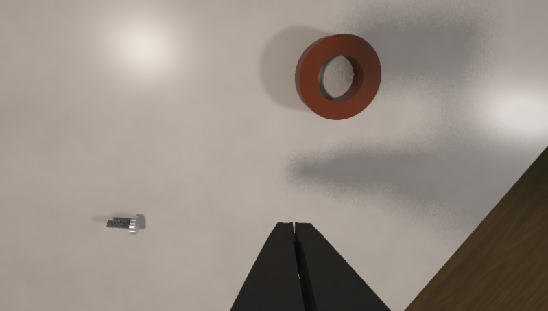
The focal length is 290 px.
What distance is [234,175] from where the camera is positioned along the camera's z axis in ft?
0.772

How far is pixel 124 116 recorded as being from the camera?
0.691 feet

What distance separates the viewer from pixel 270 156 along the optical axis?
0.233 meters

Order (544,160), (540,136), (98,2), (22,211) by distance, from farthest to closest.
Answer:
(544,160) → (540,136) → (22,211) → (98,2)

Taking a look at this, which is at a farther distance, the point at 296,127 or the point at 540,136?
the point at 540,136

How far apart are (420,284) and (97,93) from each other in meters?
0.340

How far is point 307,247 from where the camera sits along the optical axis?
0.098m

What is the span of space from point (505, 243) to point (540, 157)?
149 millimetres

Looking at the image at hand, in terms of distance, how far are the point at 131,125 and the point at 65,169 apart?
6.3 cm

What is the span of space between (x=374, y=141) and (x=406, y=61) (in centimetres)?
6.4

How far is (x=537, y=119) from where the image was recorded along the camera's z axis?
0.809ft

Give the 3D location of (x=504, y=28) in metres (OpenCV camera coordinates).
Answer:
(0.172, -0.095, 0.218)

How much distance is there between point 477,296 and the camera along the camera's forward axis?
0.456 m

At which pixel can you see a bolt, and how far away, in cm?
(126, 224), 23.0 cm

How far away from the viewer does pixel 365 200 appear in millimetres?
256

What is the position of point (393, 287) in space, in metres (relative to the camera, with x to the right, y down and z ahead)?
(0.121, 0.134, 0.294)

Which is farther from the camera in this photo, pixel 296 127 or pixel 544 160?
pixel 544 160

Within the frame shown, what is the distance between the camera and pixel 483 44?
0.724ft
